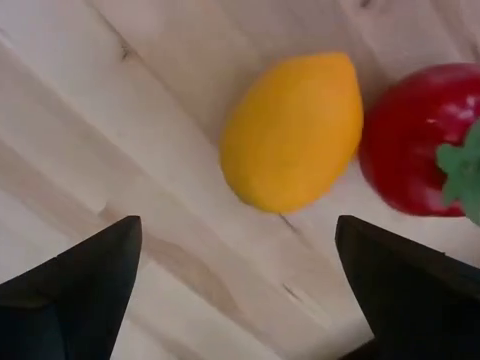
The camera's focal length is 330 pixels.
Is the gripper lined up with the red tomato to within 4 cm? Nope.
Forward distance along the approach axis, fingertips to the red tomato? ~3.9 cm.
